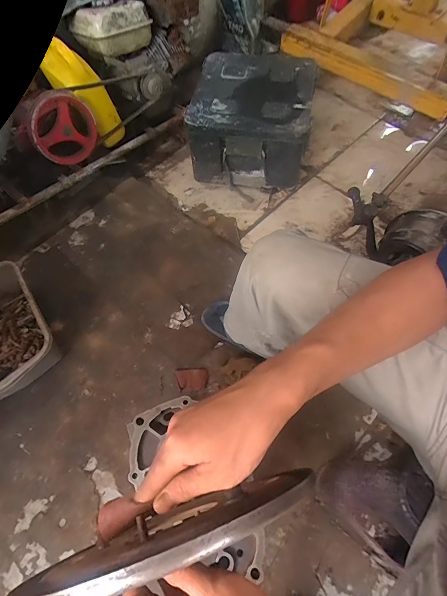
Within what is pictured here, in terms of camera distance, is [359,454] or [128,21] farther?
[128,21]

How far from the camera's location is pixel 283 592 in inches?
24.99

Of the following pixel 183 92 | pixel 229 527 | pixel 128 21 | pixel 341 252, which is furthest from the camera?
pixel 183 92

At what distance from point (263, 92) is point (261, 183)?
0.267 meters

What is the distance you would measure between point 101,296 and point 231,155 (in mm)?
577

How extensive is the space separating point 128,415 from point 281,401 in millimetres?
640

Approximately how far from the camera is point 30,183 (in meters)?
1.041

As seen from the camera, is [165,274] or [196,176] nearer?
[165,274]

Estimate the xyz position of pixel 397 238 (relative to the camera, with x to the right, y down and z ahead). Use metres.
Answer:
(0.412, -0.141, 0.772)

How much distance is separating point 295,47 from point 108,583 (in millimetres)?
1464

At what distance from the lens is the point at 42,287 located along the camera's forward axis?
95.7cm

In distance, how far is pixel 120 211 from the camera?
106.1 centimetres

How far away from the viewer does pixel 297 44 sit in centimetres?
113.1

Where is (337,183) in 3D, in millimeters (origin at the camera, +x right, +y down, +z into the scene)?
(388, -388, 1108)

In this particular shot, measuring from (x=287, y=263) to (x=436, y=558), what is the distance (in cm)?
36.3

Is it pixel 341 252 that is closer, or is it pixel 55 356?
pixel 341 252

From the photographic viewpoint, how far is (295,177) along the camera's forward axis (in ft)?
3.621

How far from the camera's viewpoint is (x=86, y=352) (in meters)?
0.867

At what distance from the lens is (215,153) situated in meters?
1.007

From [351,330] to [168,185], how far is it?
980mm

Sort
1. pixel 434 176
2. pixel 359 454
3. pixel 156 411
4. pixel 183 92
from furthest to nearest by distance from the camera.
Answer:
pixel 183 92
pixel 434 176
pixel 359 454
pixel 156 411

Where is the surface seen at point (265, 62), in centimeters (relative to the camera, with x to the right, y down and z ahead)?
(13.2, -73.2, 101.3)

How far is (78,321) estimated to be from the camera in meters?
0.898
